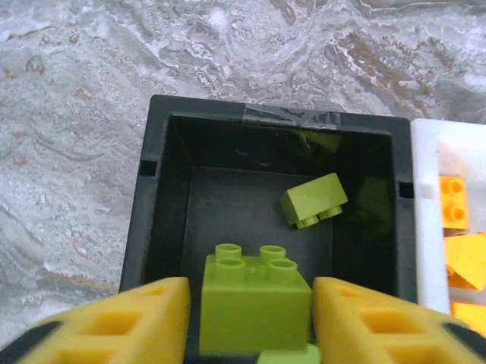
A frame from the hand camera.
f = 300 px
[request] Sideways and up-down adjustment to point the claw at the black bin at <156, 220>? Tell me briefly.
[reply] Shift 40 millimeters to the left and 2 millimeters up.
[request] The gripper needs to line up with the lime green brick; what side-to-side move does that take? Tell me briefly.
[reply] Roughly 1 millimeter to the right.
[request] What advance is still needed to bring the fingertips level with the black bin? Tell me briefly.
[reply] Around 38 millimeters forward.
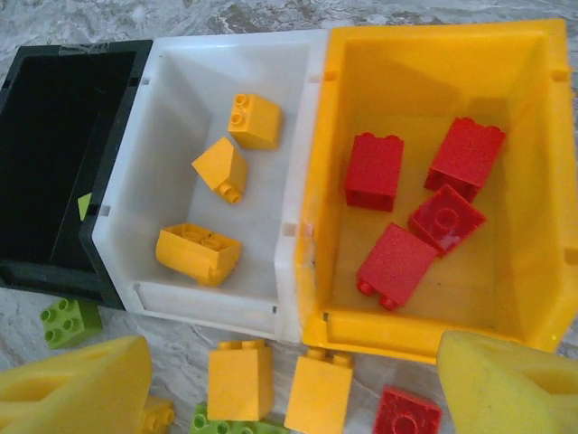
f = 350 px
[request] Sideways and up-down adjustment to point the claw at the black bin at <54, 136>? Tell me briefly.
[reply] Shift 198 millimeters to the left and 9 millimeters up.
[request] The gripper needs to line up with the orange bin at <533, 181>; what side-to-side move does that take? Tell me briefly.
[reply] Roughly 121 millimeters to the right.
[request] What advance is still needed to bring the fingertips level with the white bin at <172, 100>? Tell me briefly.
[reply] Around 190 millimeters forward.
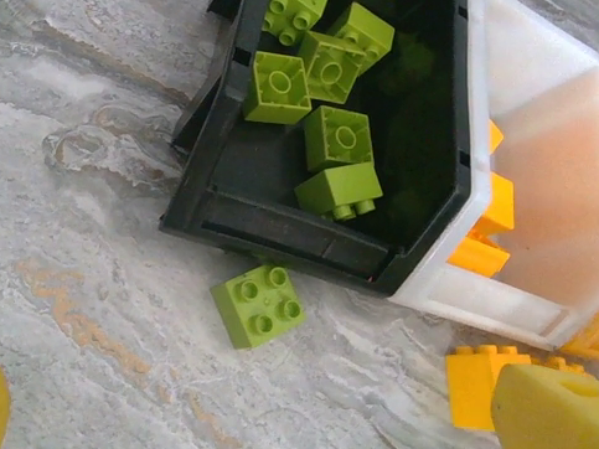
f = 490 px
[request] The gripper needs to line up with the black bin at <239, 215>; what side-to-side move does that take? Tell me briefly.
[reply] Roughly 4 millimeters to the left.
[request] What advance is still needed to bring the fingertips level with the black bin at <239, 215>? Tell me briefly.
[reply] Around 116 millimeters forward.
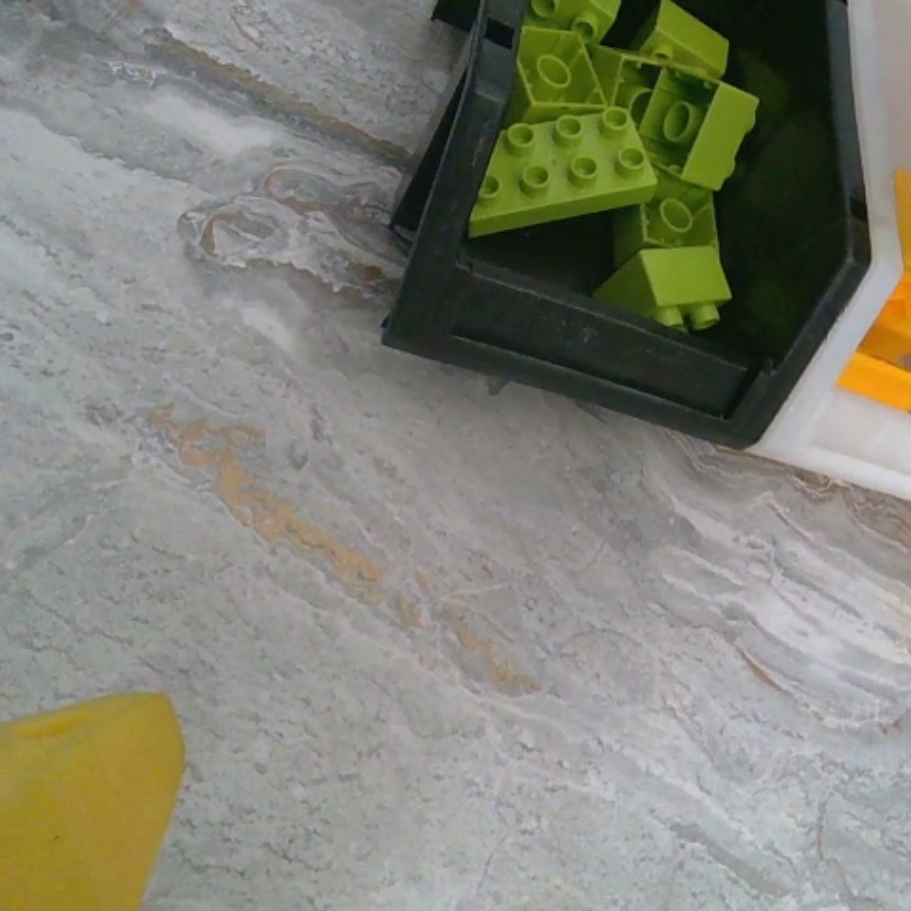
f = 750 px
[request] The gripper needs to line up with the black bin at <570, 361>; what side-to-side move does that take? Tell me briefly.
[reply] Roughly 5 millimeters to the right.
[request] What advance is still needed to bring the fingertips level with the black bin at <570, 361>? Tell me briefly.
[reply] Around 130 millimeters forward.
